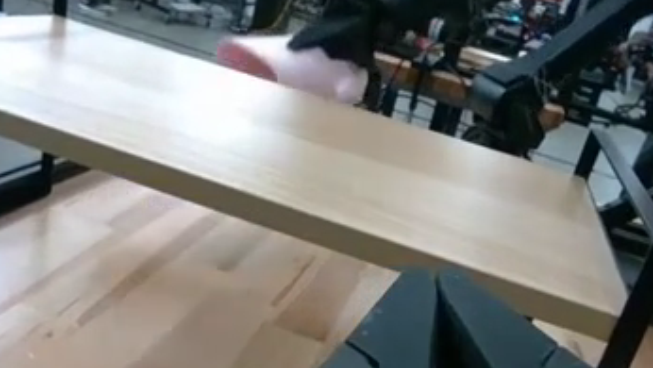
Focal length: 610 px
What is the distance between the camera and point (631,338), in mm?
217
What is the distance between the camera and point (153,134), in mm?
288
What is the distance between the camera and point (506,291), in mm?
228
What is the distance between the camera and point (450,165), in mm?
347
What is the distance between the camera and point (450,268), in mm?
233
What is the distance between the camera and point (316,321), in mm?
438
